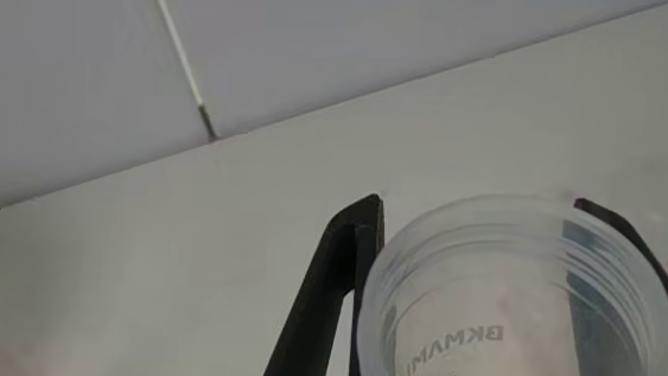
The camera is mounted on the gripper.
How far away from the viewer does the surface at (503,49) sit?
The camera is 48 centimetres from the surface at (503,49).

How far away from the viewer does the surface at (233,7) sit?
The camera is 41 centimetres from the surface at (233,7).

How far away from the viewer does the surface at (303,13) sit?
The camera is 42 centimetres from the surface at (303,13).

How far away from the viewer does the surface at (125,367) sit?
The camera is 36 centimetres from the surface at (125,367).

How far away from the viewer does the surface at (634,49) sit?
The camera is 46 centimetres from the surface at (634,49).

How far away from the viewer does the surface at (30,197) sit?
The camera is 45 centimetres from the surface at (30,197).

